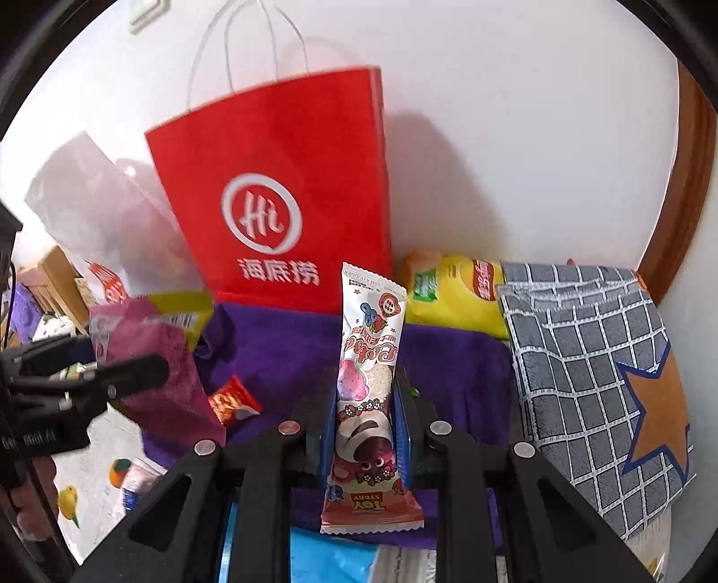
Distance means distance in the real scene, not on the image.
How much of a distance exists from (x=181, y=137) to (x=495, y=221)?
1.225 ft

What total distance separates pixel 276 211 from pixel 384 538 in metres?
0.28

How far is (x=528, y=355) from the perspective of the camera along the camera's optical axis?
0.21 meters

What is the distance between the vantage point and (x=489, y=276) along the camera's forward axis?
31.1 centimetres

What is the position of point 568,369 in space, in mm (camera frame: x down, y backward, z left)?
(68, -226, -214)

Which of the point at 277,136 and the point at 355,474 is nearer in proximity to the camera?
the point at 355,474

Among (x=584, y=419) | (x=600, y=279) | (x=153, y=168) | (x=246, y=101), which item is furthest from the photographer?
(x=153, y=168)

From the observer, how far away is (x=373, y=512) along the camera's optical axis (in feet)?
0.27

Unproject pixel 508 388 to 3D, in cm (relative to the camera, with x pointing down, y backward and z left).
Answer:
(7.8, -22.4, -13.3)

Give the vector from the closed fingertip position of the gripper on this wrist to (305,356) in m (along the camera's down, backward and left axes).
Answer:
(0.021, -0.172, 0.067)

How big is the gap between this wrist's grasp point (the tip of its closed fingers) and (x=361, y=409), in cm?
3.2

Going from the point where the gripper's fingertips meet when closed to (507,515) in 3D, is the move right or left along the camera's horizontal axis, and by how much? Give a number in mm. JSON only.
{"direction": "right", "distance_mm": 37}

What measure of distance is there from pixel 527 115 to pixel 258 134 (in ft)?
0.94

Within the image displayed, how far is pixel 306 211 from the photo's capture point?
0.720 ft

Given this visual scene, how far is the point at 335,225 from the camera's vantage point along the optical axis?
22.4 cm

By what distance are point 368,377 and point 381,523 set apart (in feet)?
0.20

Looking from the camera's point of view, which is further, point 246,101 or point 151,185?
point 151,185

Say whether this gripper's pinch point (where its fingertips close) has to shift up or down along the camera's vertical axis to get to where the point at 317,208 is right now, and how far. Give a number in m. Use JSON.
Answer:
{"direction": "up", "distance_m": 0.116}

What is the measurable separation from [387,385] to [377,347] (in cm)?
1.7

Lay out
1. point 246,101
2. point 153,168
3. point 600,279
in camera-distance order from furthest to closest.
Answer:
1. point 153,168
2. point 600,279
3. point 246,101

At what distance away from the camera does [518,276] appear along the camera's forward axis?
11.38 inches

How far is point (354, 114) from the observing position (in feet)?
0.50

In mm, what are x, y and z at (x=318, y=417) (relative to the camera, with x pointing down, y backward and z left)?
(37, -84, 15)

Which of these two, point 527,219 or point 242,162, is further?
point 527,219

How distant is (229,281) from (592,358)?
0.44 metres

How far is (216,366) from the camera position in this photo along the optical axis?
11.51 inches

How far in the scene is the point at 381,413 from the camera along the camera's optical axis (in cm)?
9.6
